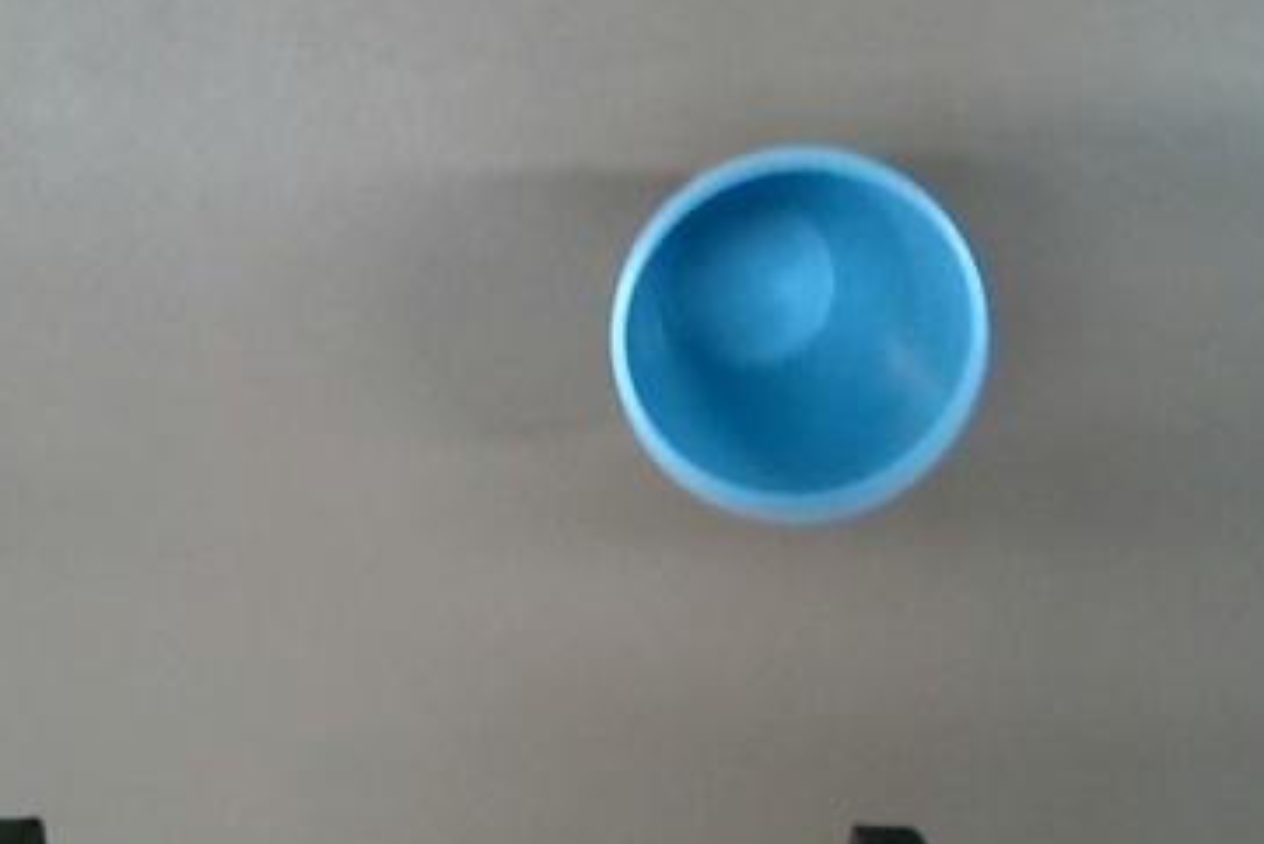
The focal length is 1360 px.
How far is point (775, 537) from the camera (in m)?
0.390
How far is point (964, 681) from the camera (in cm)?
39.5
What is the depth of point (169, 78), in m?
0.373
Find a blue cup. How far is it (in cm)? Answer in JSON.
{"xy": [796, 327], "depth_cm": 37.2}
